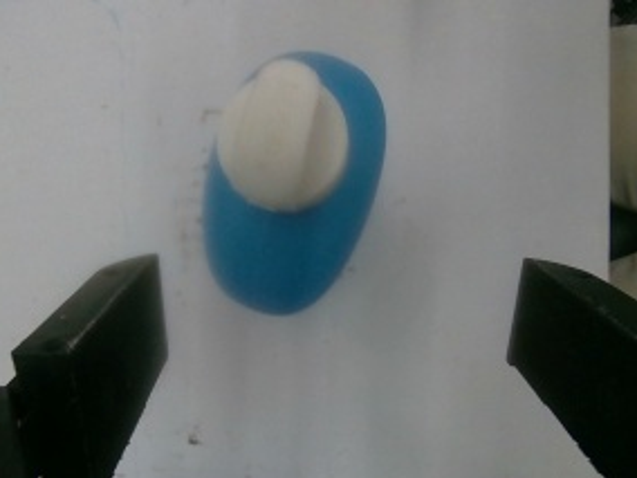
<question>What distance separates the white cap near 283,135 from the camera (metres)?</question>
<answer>0.11 m</answer>
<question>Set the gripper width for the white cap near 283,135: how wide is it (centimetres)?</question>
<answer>3 cm</answer>
